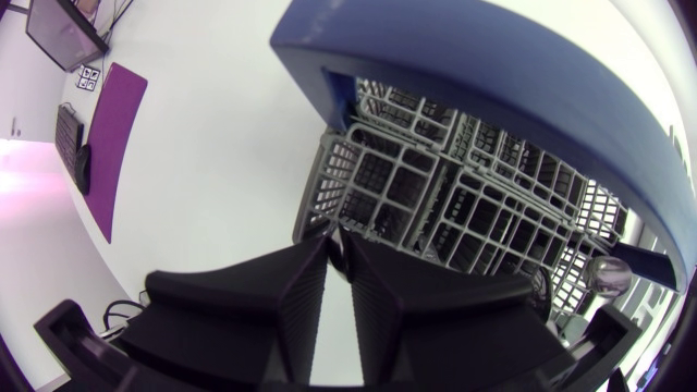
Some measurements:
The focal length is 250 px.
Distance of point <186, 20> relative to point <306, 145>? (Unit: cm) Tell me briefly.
Best guess: 33.2 centimetres.
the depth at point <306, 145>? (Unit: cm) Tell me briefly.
25.1 centimetres from the camera.
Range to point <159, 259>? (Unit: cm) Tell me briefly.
Maybe 30.1 centimetres.
